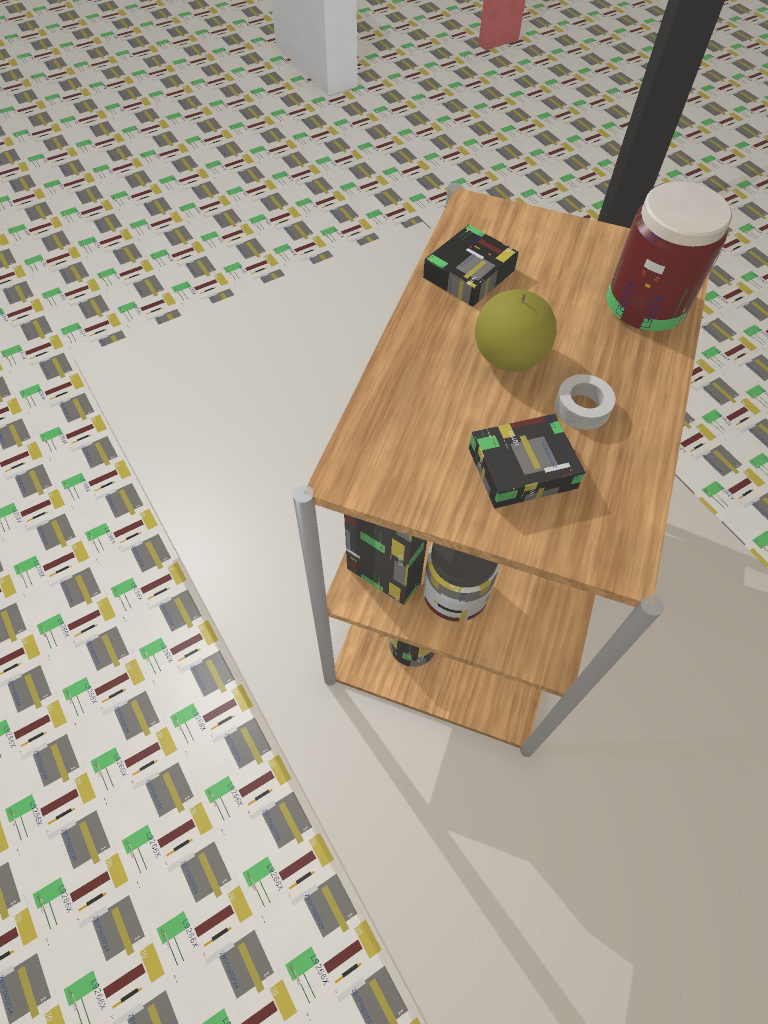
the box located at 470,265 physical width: 75mm.
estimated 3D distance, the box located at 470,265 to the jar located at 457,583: 342mm.
